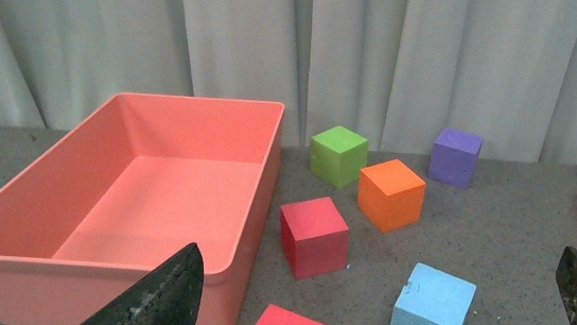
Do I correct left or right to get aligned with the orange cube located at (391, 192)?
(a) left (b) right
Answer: (b) right
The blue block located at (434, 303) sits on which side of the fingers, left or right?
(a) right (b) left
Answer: (a) right
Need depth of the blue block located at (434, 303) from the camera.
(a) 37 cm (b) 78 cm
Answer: (a) 37 cm
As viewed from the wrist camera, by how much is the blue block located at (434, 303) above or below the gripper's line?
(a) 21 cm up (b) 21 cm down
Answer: (b) 21 cm down
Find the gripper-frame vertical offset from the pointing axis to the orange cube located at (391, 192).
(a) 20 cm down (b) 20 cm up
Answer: (a) 20 cm down
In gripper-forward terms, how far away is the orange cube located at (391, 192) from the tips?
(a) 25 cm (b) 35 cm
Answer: (b) 35 cm
